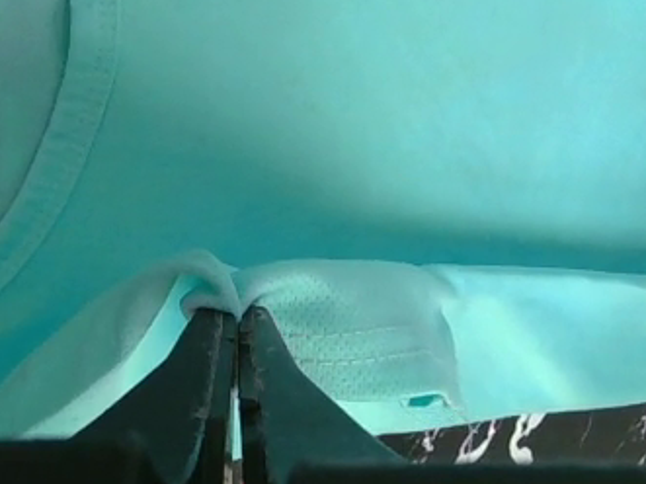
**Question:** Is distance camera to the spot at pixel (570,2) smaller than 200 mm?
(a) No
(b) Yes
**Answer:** a

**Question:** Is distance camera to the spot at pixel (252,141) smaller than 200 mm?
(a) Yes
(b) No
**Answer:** b

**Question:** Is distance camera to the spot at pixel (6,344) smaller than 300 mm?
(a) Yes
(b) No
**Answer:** a

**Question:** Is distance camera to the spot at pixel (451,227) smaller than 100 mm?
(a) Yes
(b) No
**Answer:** b

